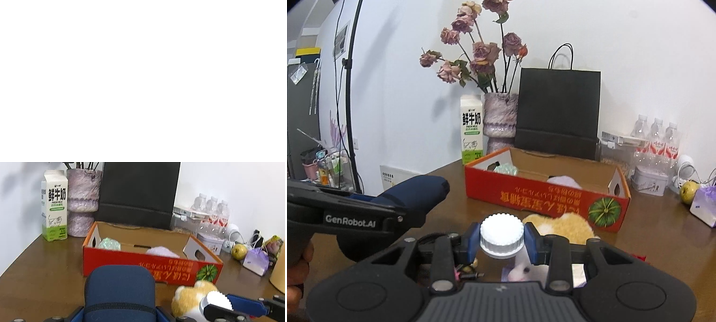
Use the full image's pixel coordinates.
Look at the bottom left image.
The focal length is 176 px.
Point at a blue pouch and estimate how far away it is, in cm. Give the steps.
Position in the image: (120, 298)
Edge pixels: (84, 312), (156, 311)
Size in the image = √((156 - 84)² + (312 - 311)²) = 72 px
Physical size ≈ 5.7 cm
Depth = focal length × physical size / size in the image = 176 × 5.7 / 72 = 13.9 cm
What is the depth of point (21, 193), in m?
0.61
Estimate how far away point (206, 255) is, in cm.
45.3
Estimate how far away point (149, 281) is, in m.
0.16
